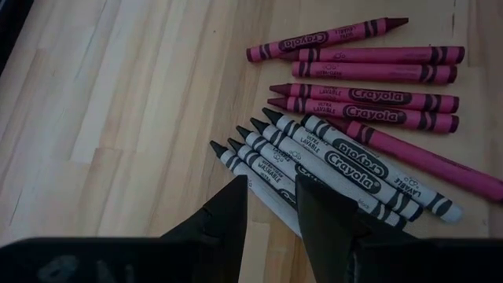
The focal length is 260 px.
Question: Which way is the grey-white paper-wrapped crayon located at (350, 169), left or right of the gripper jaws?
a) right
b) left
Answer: a) right

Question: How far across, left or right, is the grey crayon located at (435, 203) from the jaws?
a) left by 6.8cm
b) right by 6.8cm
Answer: b) right by 6.8cm

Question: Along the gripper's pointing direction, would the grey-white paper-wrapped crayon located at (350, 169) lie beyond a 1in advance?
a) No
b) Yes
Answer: a) No

